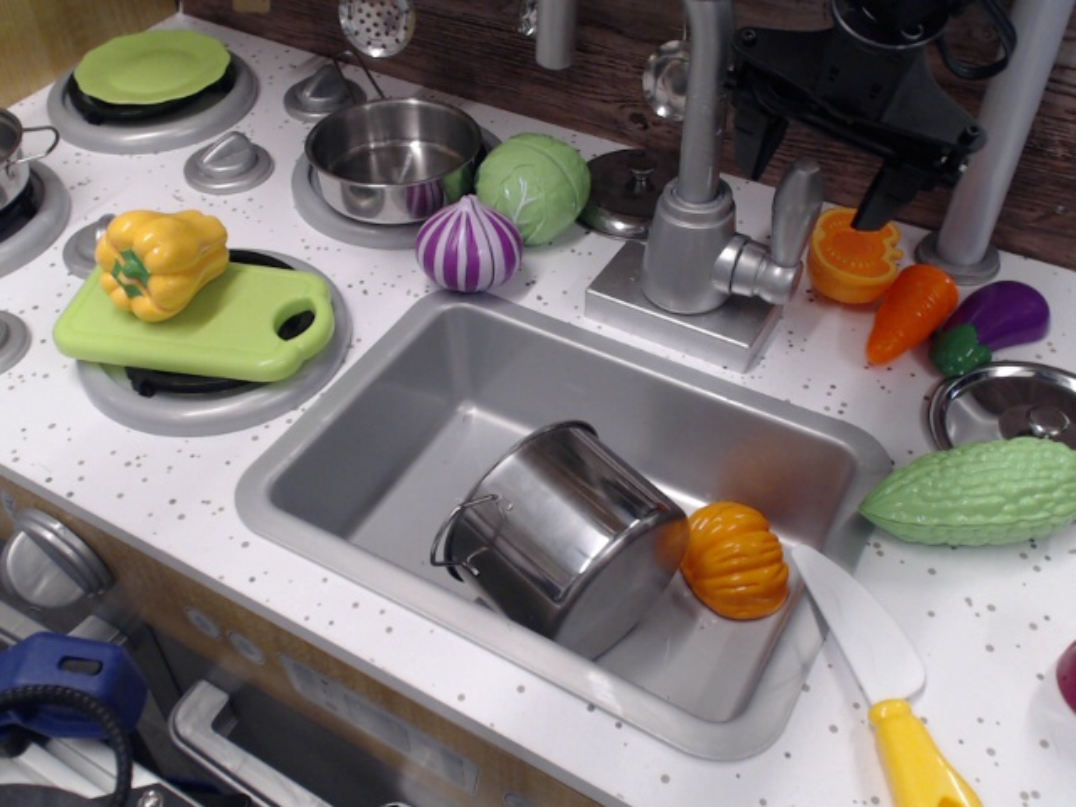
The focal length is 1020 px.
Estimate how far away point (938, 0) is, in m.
0.337
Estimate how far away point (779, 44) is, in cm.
40.4
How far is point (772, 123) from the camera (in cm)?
45.3
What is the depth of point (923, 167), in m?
0.400
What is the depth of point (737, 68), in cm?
42.0
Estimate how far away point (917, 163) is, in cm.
40.0
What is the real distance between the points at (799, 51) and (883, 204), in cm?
7.3
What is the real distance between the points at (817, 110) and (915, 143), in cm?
4.1
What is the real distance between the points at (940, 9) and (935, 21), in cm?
1.4
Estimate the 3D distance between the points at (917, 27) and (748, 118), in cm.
8.6
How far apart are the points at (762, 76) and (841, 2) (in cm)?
6.0
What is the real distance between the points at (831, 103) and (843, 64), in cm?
2.0
